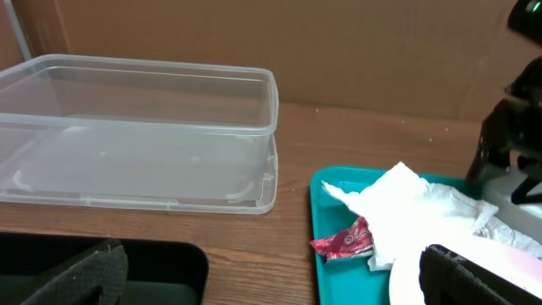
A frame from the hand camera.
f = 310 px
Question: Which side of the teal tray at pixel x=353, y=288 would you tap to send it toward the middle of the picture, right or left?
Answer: right

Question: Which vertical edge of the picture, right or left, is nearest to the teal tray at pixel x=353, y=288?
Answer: right

